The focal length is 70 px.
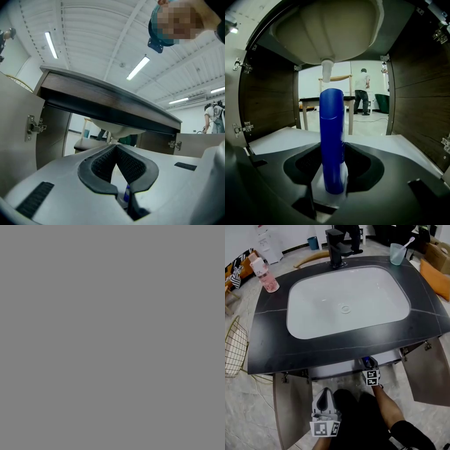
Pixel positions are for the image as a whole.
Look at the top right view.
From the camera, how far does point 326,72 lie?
23.8 cm

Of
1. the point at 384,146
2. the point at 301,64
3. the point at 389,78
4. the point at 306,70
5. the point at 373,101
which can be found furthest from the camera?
the point at 306,70

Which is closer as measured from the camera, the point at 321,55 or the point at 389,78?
the point at 321,55

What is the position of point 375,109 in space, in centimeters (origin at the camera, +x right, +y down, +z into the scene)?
(152.5, -10.1, 244.6)

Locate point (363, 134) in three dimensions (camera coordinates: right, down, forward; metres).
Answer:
(0.315, 0.261, 0.758)

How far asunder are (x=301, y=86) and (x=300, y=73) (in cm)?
73.7

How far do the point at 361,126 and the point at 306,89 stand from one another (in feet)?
10.310

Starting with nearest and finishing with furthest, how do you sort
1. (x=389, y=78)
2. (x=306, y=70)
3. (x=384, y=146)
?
(x=384, y=146), (x=389, y=78), (x=306, y=70)

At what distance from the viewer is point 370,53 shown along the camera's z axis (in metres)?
0.333

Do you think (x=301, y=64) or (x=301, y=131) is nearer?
(x=301, y=131)

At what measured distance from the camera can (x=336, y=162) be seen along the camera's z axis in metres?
0.078

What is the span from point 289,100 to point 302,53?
0.334 metres

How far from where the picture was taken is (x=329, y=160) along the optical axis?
3.06 inches

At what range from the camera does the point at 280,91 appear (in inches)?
13.27

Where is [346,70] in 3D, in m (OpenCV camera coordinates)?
(0.397, -1.727, 2.490)

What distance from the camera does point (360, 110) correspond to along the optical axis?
2.295 m

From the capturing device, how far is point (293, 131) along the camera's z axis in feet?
1.091

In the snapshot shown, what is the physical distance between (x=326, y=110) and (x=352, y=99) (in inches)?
11.84

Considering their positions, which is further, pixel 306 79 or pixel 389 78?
pixel 306 79

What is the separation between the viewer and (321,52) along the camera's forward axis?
200 millimetres

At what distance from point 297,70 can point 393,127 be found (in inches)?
32.64

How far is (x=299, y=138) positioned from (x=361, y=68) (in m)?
3.102

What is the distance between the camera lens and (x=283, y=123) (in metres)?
0.372
